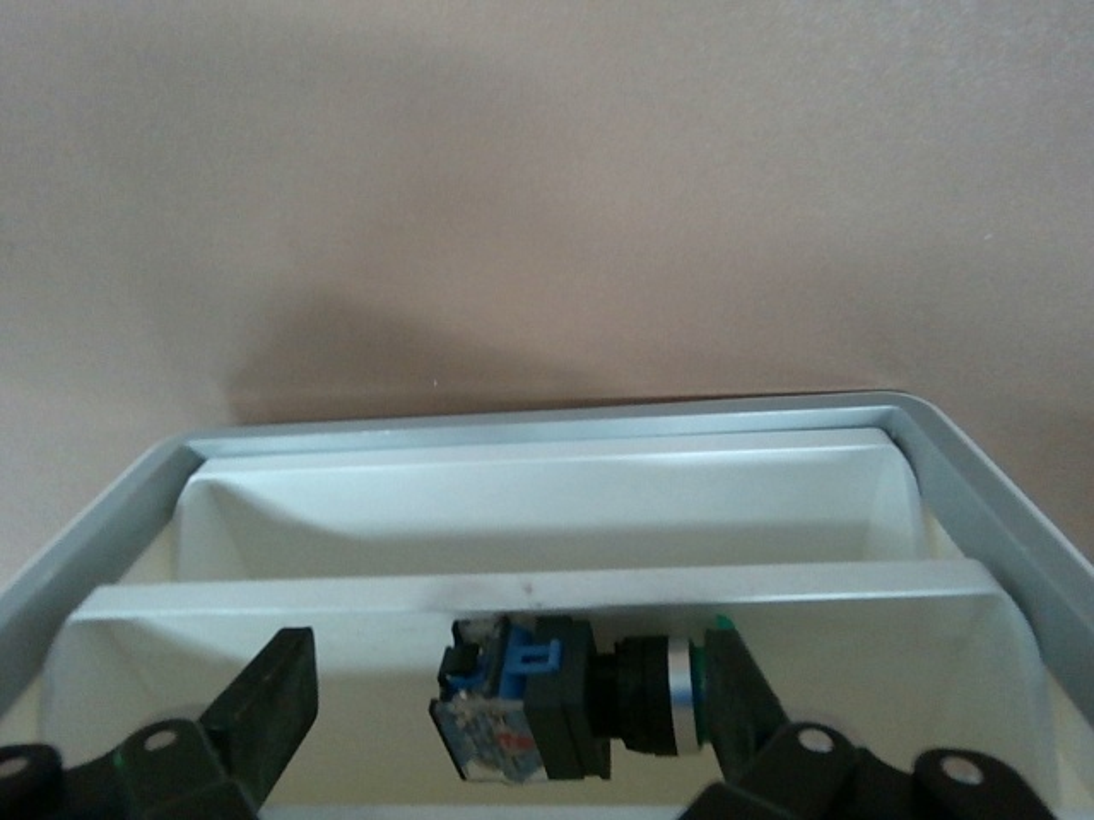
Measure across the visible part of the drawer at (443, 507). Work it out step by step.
Actual size ≈ 25.0 cm
Edge pixels: (175, 516), (919, 493)
Apparent size = √((919 - 175)² + (516 - 493)²) = 744 px
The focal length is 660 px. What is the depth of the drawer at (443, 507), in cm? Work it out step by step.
Depth = focal length × actual size / apparent size = 660 × 25.0 / 744 = 22.2 cm
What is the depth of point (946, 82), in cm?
18.5
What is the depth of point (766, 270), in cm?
21.6
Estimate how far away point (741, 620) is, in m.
0.165
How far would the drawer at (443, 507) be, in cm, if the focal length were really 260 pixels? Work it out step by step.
Depth = focal length × actual size / apparent size = 260 × 25.0 / 744 = 8.7 cm
